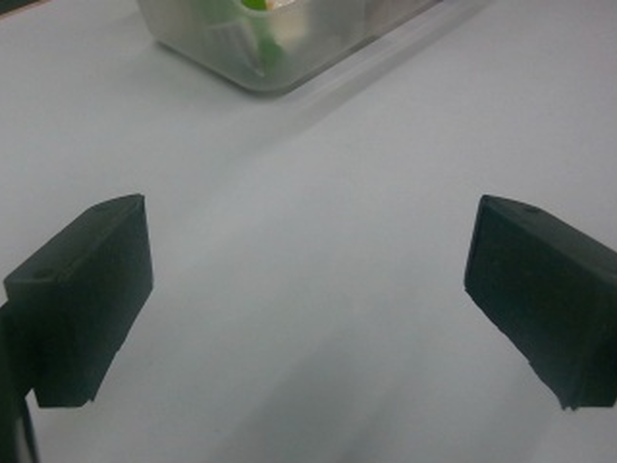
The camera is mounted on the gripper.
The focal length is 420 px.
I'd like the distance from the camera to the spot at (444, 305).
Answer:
0.154 metres
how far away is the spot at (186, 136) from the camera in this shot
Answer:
0.222 metres
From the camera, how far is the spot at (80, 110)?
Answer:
0.239 metres
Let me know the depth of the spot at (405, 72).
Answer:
0.259 metres
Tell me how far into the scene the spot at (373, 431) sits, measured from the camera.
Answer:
0.126 metres
